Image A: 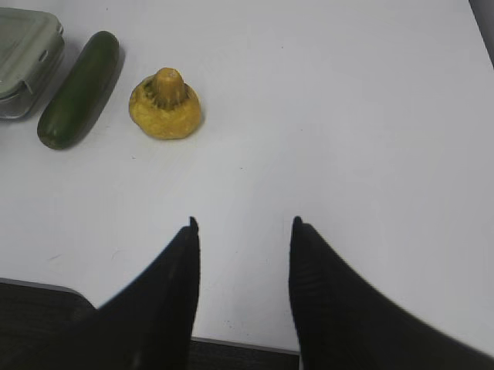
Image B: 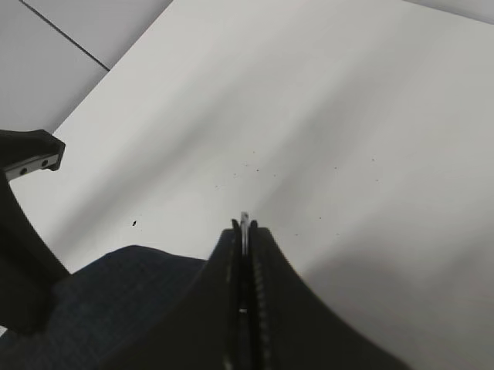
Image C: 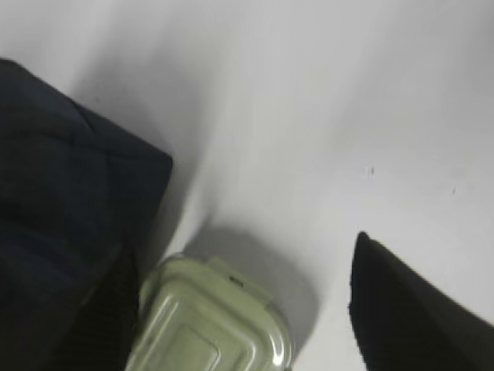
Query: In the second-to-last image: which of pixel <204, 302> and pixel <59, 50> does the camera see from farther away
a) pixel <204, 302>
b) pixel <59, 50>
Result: b) pixel <59, 50>
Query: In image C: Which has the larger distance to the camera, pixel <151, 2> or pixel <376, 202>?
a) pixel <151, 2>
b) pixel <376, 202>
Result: a) pixel <151, 2>
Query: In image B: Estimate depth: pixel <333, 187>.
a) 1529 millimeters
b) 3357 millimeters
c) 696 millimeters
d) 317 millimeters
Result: d) 317 millimeters
